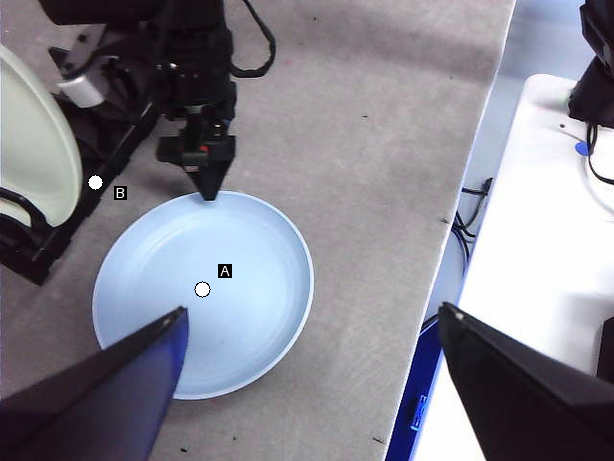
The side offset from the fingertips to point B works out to 0.231m to the left.
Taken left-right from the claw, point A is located 0.108m to the left.
